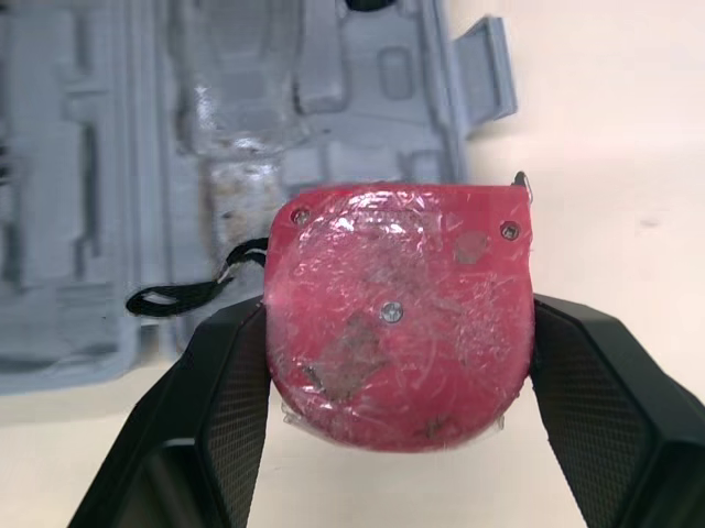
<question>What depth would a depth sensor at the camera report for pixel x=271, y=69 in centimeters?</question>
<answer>18.1</answer>
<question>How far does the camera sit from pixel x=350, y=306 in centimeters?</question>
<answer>8.8</answer>
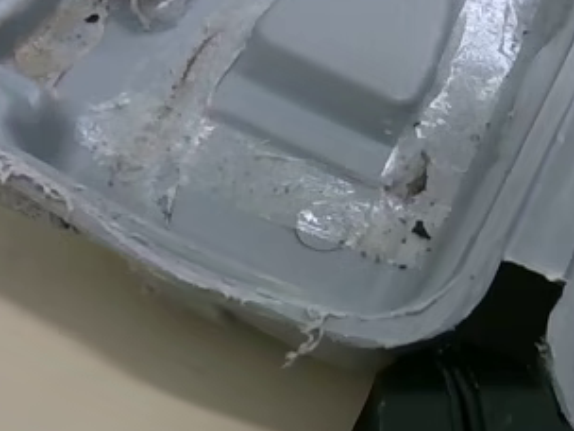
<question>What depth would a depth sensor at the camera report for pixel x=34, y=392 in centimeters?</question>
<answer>9.5</answer>
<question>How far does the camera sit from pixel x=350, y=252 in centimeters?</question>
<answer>9.5</answer>
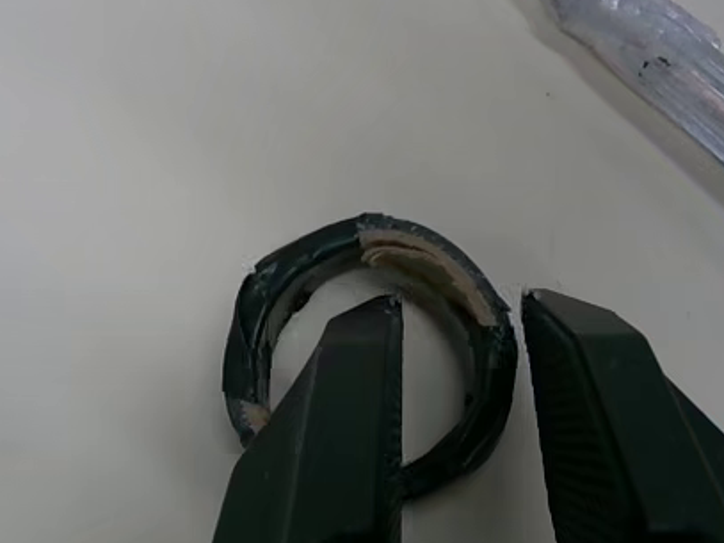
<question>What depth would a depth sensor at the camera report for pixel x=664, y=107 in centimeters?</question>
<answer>11.6</answer>
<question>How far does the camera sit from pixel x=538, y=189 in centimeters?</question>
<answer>11.4</answer>
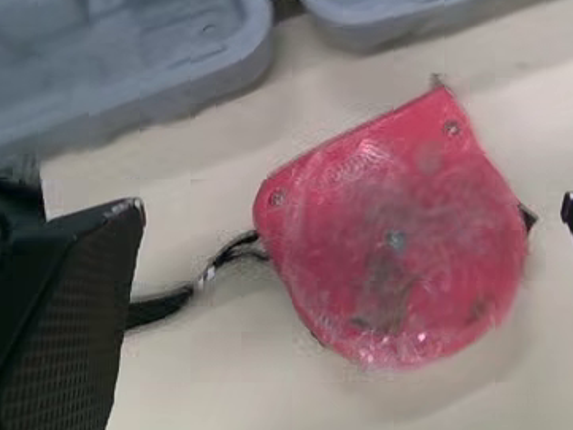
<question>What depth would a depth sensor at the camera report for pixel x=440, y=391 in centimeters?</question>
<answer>14.1</answer>
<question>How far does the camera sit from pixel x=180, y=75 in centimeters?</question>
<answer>15.0</answer>
